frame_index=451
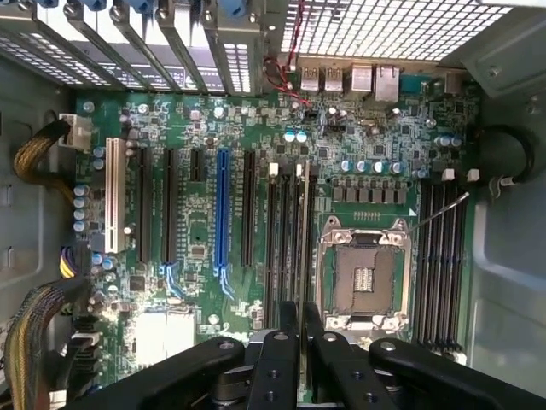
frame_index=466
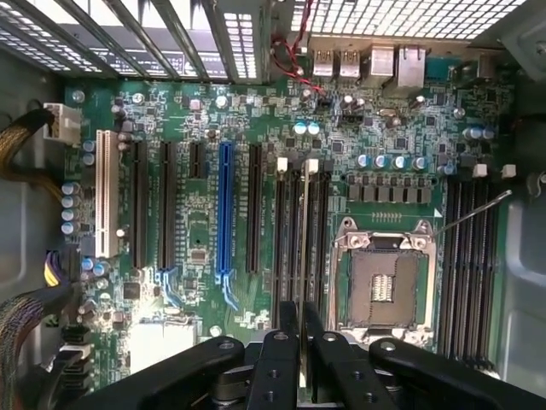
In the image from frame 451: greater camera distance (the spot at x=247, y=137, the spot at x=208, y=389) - the spot at x=247, y=137
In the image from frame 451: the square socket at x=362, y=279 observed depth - 27 cm
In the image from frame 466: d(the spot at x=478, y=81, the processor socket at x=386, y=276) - 15 cm
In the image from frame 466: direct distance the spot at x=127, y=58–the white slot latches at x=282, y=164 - 11 cm
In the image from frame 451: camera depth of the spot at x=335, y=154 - 27 cm
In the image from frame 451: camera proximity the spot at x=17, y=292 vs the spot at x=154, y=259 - the spot at x=17, y=292
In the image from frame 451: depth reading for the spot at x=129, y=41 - 17 cm
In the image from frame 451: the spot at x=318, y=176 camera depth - 27 cm
